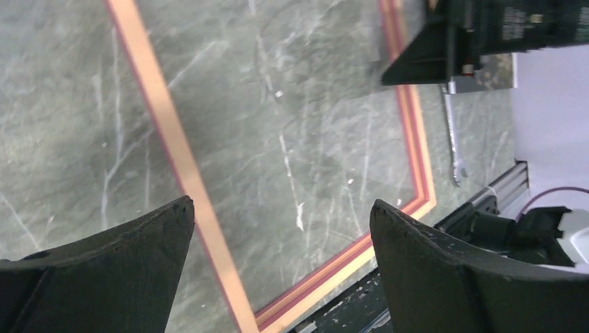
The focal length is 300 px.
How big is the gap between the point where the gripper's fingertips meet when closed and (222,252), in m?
0.140

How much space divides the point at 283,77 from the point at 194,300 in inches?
9.14

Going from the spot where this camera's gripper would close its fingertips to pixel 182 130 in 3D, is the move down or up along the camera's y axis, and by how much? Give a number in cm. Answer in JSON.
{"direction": "up", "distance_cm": 5.0}

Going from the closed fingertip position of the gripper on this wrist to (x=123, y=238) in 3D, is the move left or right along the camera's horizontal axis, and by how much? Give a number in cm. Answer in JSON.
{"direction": "left", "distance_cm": 4.5}

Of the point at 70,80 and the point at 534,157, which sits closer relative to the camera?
the point at 70,80

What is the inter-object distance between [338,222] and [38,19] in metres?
0.328

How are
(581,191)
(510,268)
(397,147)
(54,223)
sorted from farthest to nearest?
1. (581,191)
2. (397,147)
3. (54,223)
4. (510,268)

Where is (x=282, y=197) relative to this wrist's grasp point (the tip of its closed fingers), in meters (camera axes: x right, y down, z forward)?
(-0.006, 0.013, 0.170)

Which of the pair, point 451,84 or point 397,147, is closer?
point 397,147

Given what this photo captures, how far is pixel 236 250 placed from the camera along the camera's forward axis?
293 mm

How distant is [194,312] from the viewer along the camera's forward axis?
0.892 feet

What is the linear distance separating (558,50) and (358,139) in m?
0.532

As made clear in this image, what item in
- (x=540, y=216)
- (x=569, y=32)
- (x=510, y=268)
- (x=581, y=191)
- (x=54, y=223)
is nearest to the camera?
(x=510, y=268)

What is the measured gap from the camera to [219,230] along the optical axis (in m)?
0.262

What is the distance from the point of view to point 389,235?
0.120 meters

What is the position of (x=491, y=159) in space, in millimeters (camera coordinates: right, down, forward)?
(404, -17, 608)

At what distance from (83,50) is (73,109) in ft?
0.140

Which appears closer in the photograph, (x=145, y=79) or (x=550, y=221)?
(x=145, y=79)

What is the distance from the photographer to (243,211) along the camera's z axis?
29.4cm

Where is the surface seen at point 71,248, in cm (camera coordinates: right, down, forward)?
(-6.1, 2.2, 8.2)

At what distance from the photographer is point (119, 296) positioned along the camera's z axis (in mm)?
86

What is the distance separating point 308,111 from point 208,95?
0.113m

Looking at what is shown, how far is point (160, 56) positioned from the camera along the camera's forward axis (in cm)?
24.3

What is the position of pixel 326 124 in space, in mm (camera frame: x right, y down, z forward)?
(38, -51, 349)

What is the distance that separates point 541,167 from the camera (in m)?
0.692

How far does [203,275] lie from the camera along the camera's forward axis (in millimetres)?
274

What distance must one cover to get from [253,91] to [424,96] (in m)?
0.295
